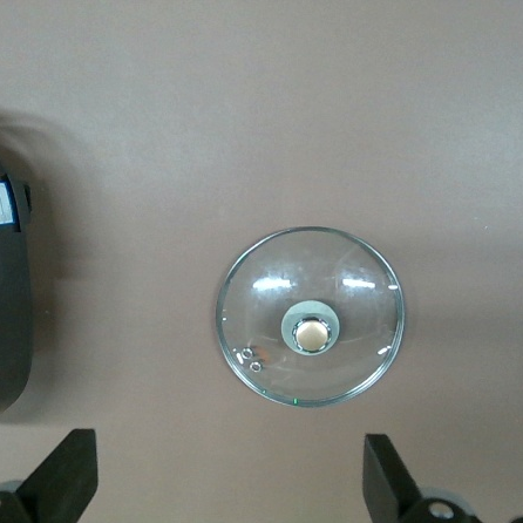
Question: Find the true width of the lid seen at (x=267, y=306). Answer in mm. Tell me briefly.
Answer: 241 mm or so.

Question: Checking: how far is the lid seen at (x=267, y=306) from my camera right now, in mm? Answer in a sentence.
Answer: Its depth is about 583 mm.

